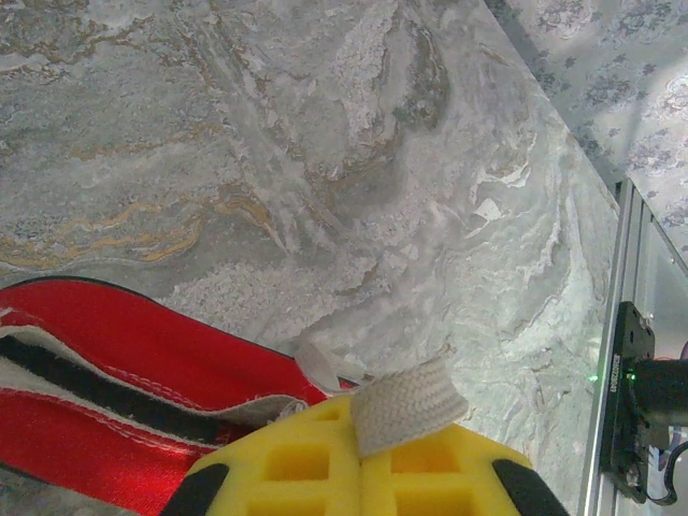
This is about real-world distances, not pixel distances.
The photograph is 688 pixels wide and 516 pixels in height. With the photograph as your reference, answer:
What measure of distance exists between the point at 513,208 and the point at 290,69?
0.774 ft

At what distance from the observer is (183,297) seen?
195mm

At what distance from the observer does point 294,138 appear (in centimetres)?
25.5

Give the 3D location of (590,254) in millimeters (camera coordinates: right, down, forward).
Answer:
(267, -5, 463)

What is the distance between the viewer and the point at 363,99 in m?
0.300

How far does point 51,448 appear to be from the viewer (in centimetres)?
11.8

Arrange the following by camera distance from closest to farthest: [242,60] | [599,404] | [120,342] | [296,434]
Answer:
[296,434] < [120,342] < [242,60] < [599,404]

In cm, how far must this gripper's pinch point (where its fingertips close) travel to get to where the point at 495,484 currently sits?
4.1

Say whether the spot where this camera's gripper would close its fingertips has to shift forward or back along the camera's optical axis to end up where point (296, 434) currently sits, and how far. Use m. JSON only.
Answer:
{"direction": "back", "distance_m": 0.021}

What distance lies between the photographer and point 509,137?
41.4 centimetres

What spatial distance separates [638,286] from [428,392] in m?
0.570

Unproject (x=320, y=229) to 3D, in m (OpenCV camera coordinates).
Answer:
(-0.017, -0.017, 0.251)

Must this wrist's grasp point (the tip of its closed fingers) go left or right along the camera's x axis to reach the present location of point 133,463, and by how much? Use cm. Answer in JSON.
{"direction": "left", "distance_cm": 6.6}

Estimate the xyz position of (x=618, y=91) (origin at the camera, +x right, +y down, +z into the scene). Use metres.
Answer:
(0.341, -0.211, 0.528)

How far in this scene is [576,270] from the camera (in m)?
0.434

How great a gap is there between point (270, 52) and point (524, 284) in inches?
10.82

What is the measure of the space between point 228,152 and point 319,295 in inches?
3.64

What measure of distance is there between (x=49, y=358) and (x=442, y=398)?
4.02 inches

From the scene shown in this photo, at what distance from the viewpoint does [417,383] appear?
0.071 metres

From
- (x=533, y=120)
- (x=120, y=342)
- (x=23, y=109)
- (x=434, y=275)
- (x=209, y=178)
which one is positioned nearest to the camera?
(x=120, y=342)

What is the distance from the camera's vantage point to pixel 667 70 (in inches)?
19.30

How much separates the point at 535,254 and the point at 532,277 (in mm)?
27

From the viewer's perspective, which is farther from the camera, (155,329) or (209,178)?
(209,178)

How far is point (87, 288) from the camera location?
5.57 inches

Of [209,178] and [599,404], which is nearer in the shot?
[209,178]

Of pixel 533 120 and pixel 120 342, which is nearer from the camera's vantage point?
pixel 120 342

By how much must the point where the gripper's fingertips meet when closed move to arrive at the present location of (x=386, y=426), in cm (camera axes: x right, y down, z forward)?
(0.5, -0.8, -2.4)
